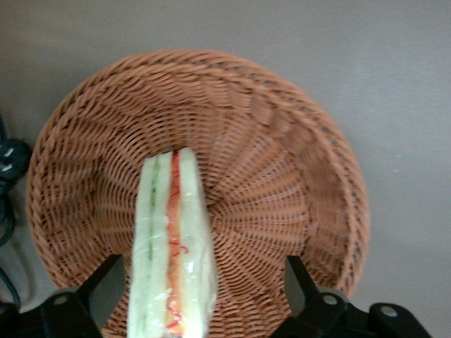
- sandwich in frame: True
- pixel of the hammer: No hammer in view
